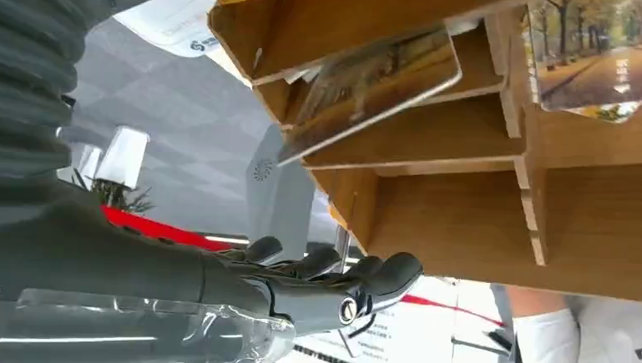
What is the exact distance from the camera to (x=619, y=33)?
13.2 cm

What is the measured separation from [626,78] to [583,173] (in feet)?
0.171

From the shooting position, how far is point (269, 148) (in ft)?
4.493

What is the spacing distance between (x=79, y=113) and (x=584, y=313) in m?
2.879

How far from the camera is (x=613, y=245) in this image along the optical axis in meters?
0.157

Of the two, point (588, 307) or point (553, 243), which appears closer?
point (553, 243)

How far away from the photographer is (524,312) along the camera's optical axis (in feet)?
2.160

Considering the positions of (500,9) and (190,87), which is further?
(190,87)

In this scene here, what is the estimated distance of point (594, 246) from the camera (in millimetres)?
160

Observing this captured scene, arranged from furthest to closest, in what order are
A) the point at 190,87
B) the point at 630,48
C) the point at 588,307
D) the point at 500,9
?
1. the point at 190,87
2. the point at 588,307
3. the point at 630,48
4. the point at 500,9

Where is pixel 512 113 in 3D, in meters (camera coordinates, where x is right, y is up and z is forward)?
(0.065, 0.023, 0.125)

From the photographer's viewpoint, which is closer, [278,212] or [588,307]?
[588,307]

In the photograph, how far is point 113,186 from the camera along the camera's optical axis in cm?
259.3

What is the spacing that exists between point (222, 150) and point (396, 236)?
2.602 metres

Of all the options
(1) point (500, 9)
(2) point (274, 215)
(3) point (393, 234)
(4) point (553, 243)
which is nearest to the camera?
(1) point (500, 9)

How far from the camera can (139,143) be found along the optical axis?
105.74 inches

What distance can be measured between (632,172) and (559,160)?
1.09 inches

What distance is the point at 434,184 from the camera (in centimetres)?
21.6

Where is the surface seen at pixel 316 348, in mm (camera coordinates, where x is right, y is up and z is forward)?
(-60, -2318, 4995)

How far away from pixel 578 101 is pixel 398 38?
0.086 meters

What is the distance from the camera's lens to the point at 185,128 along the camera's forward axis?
2.420m

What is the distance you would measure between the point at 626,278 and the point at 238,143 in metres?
2.461

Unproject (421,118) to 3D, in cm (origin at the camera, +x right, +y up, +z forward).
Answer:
(4.3, 2.7, 15.6)
